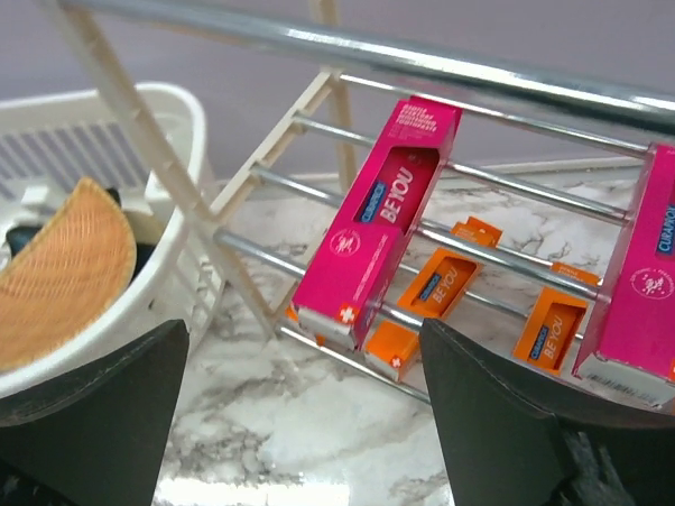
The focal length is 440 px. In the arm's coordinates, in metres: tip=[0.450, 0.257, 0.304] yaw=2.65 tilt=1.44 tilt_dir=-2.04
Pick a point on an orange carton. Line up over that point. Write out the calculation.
Orange carton: pixel (556, 314)
Going straight down, the gripper lands at: (365, 465)
Offset right in the image ≈ 0.173 m
Offset up in the image ≈ 0.102 m
Image right, in the arm's axes = (cos(yaw), sin(yaw)) = (cos(2.65), sin(2.65)) = (-0.882, 0.472)
Image up, in the arm's axes = (-sin(yaw), cos(yaw)) = (-0.472, -0.882)
Move = offset right · image right + offset up · image up = 0.173 · (-0.882, 0.472) + 0.102 · (-0.472, -0.882) = (-0.201, -0.008) m
Goal = tip + move = (0.450, 0.257) + (-0.201, -0.008) = (0.249, 0.249) m
Distance to move = √((-0.201)² + (-0.008)²) = 0.201 m
Lined up to begin with (within 0.02 m)? 0.201 ≥ 0.02, so no
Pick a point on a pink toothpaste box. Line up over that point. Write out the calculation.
Pink toothpaste box: pixel (336, 300)
Going straight down, the gripper lands at: (365, 465)
Offset right in the image ≈ 0.006 m, after correcting for the viewing angle (in raw pixels, the point is left of the landing spot)
Offset up in the image ≈ 0.041 m
Image right, in the arm's axes = (cos(yaw), sin(yaw)) = (cos(2.65), sin(2.65)) = (-0.882, 0.472)
Image up, in the arm's axes = (-sin(yaw), cos(yaw)) = (-0.472, -0.882)
Move = offset right · image right + offset up · image up = 0.006 · (-0.882, 0.472) + 0.041 · (-0.472, -0.882) = (-0.025, -0.033) m
Goal = tip + move = (0.450, 0.257) + (-0.025, -0.033) = (0.425, 0.224) m
Distance to move = √((-0.025)² + (-0.033)²) = 0.041 m
Lined up to begin with (within 0.02 m)? 0.041 ≥ 0.02, so no
